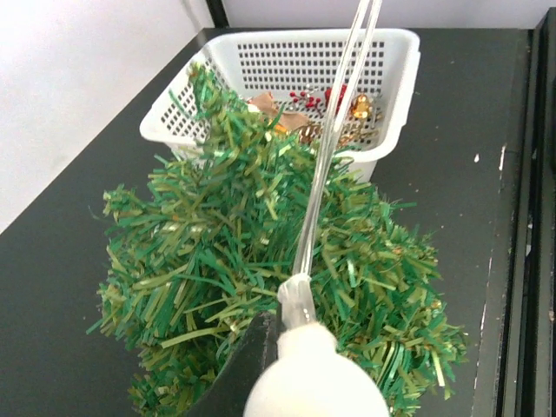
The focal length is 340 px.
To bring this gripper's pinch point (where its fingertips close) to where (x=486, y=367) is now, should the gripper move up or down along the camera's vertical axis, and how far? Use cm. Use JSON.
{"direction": "down", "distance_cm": 11.2}

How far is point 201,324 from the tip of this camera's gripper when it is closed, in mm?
59

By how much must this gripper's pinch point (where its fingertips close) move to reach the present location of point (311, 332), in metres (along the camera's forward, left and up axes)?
(-0.019, -0.007, 0.006)

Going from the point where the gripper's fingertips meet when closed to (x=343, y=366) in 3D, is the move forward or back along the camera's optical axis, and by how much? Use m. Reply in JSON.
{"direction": "back", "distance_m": 0.033}

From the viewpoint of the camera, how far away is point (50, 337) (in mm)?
425

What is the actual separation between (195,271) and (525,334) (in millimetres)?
344

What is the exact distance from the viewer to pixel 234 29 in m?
0.842

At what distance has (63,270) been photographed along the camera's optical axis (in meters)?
0.485

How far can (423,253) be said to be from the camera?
18.2cm

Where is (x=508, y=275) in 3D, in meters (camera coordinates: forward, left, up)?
(0.362, -0.245, -0.069)

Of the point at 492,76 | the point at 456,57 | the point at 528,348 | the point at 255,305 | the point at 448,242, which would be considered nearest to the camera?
the point at 255,305

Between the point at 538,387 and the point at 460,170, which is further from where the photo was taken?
the point at 460,170

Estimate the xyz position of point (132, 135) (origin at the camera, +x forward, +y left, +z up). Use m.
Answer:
(0.650, 0.281, 0.145)

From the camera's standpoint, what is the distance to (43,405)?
376mm

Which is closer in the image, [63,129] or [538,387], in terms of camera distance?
[538,387]

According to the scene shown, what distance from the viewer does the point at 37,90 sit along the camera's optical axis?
0.562 meters

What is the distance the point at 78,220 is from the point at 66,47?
1.007 feet

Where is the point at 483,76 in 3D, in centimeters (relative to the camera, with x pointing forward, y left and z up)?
(54.9, -33.1, 21.8)

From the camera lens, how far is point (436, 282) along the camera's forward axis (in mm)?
368

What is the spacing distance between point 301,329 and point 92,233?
0.526 metres

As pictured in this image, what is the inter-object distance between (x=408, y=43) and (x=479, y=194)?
0.738 feet

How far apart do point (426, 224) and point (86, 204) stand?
0.517 metres

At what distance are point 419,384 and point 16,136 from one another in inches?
26.14

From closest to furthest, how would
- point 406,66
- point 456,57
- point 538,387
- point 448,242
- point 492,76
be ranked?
point 538,387, point 448,242, point 406,66, point 492,76, point 456,57

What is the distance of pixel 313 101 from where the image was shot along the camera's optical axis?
1.919 feet

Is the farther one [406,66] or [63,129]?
[63,129]

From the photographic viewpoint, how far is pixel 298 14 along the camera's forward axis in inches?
32.21
